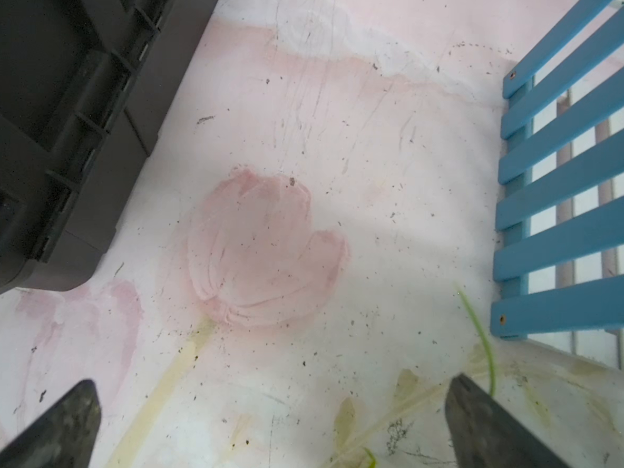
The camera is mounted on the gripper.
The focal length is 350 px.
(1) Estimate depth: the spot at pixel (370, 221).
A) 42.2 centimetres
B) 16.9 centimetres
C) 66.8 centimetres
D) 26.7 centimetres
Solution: D)
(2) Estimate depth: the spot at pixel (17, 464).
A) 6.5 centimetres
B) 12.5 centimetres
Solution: A)
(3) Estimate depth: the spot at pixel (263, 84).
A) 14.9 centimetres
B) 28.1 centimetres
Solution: B)
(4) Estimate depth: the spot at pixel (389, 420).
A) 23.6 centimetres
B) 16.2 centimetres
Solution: A)
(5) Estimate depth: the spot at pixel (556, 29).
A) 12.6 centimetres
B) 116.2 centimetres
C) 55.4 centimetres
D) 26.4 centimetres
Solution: D)
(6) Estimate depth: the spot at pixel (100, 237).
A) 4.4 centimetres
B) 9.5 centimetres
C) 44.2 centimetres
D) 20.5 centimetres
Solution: D)
